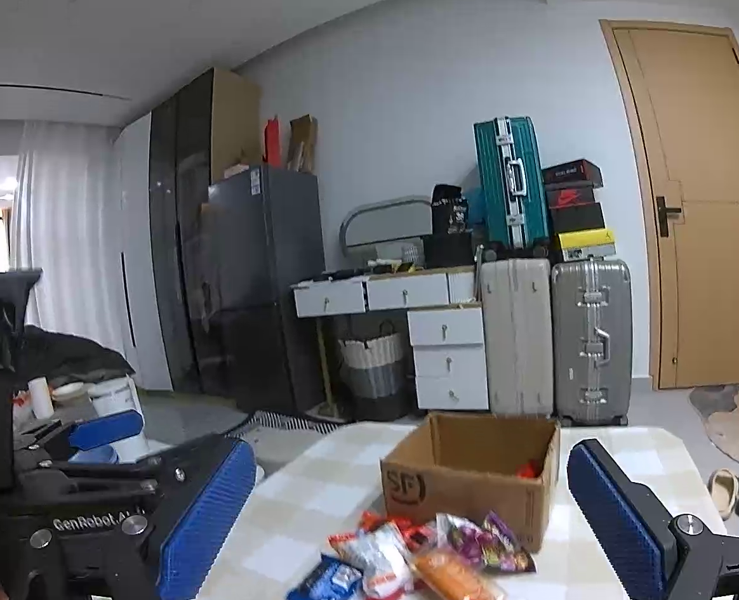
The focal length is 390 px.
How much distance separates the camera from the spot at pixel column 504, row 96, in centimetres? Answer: 233.9
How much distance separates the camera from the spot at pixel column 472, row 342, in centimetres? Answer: 209.2
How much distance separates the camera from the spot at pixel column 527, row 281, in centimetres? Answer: 188.7
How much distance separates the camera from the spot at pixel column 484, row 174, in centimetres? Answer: 196.6
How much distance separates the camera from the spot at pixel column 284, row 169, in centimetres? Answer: 265.1
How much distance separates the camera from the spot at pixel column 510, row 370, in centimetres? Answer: 201.2
